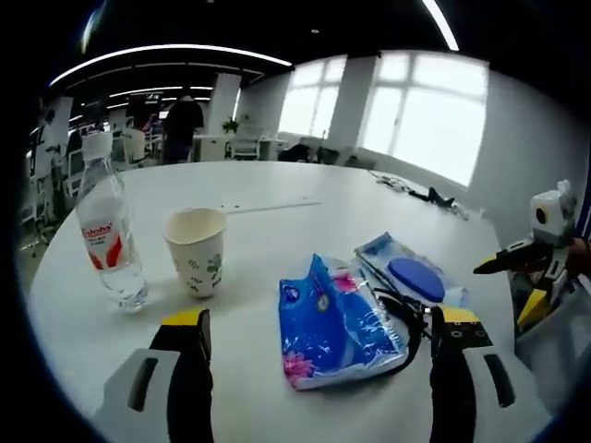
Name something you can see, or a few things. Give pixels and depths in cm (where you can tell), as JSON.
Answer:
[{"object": "blue tissue pack", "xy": [337, 324], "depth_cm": 15.2}, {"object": "white desk", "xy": [304, 189], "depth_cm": 62.5}, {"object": "paper cup", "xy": [197, 248], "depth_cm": 14.6}, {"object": "water bottle", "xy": [110, 230]}, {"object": "black cable", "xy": [407, 318]}]

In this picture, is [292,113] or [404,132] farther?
[292,113]

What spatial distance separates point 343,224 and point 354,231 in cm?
3.2

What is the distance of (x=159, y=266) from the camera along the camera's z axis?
0.647ft

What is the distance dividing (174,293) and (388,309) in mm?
254

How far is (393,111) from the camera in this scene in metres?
2.239

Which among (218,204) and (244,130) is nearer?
(218,204)

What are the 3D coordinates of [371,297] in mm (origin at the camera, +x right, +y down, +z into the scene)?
(62, 77, 199)

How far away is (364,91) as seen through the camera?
7.963ft

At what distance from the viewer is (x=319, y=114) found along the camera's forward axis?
10.780 ft

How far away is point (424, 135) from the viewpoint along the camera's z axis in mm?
1994

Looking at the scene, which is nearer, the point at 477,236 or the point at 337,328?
the point at 337,328

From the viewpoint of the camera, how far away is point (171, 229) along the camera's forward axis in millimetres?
157

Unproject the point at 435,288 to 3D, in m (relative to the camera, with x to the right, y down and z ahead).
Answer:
(0.190, 0.096, 0.257)

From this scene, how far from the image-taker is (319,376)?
114 millimetres

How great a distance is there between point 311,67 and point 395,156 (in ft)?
9.287

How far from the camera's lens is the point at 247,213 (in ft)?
1.278

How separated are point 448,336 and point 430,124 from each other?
264.8cm
